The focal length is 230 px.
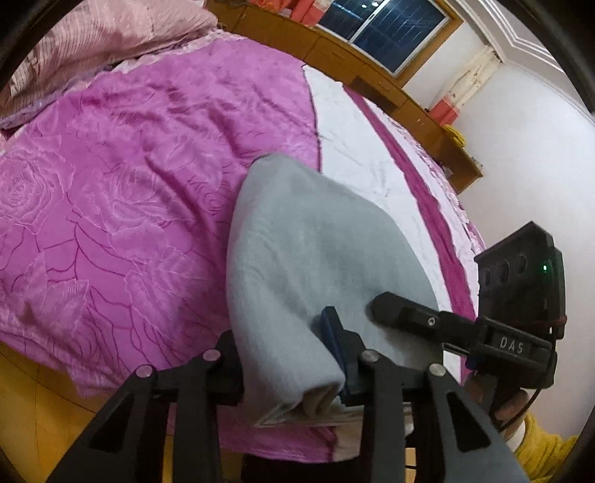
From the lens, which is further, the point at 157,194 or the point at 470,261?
the point at 470,261

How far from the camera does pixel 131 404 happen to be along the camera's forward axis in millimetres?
47

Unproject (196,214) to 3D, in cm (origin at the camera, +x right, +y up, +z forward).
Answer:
(-7.1, 3.1, 16.7)

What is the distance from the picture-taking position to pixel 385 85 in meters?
1.71

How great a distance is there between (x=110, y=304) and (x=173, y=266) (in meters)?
0.05

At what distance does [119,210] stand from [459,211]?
3.440 ft

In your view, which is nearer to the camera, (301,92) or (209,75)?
(209,75)

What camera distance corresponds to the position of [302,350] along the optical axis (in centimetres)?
7.8

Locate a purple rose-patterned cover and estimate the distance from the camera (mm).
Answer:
(130,186), 148 mm

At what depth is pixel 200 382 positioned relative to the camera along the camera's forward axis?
6.0 centimetres

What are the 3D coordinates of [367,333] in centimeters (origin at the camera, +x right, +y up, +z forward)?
(4.8, -4.8, 12.6)

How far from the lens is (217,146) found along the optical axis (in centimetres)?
21.8

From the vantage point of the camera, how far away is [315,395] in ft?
0.24

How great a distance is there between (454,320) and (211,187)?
8.13 inches

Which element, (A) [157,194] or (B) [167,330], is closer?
(B) [167,330]

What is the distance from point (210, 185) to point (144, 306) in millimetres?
118

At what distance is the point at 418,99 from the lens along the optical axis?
2.06 m

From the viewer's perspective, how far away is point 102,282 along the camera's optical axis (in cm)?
9.8

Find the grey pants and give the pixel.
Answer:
(316, 242)
